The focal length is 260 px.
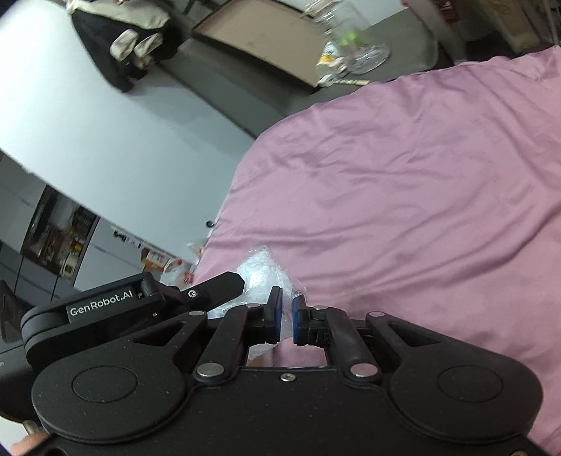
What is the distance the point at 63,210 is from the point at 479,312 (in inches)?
129.34

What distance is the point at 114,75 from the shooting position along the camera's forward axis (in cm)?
99.5

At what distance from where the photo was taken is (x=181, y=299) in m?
0.130

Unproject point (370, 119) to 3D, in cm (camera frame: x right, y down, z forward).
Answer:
(12.9, -17.6, 37.2)

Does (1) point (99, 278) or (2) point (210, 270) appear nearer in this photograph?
(2) point (210, 270)

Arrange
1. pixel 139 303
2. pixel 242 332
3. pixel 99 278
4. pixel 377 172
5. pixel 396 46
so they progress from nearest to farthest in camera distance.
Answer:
pixel 242 332, pixel 139 303, pixel 377 172, pixel 396 46, pixel 99 278

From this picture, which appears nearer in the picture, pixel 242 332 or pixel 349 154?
pixel 242 332

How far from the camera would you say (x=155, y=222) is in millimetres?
1348

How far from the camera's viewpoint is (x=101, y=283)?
208.0 centimetres

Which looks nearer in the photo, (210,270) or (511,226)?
(511,226)

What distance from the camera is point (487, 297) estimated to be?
16.3 cm

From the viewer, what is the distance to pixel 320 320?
0.098 m

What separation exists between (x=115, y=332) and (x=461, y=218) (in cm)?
27.6

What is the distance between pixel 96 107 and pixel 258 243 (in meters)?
1.367

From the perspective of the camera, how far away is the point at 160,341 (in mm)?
72

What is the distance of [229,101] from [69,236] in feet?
7.535

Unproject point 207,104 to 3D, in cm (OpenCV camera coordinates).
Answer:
(-51.2, -80.9, 147.8)

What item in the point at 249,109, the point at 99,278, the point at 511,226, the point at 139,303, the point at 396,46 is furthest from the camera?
the point at 99,278

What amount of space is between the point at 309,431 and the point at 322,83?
74.0 cm

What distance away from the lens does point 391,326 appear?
0.081m

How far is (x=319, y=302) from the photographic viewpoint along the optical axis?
0.935 ft

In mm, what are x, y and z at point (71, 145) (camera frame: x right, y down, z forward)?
(-1151, -460, 983)

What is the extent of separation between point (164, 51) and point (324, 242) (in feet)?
4.150
